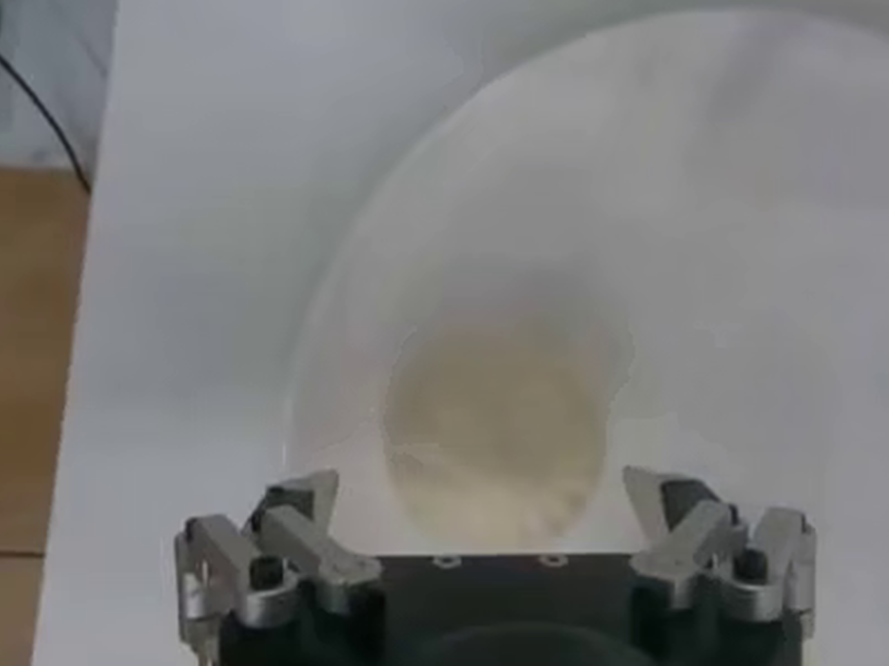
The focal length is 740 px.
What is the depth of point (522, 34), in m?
0.266
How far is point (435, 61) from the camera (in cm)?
26.5
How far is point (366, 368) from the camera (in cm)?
25.9
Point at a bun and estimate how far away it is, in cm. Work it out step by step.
Location: (495, 419)
Edges: (384, 437), (607, 437)
Apparent size = 607 − 384 = 223 px
Actual size ≈ 8.1 cm
Depth = focal length × actual size / apparent size = 740 × 8.1 / 223 = 26.9 cm
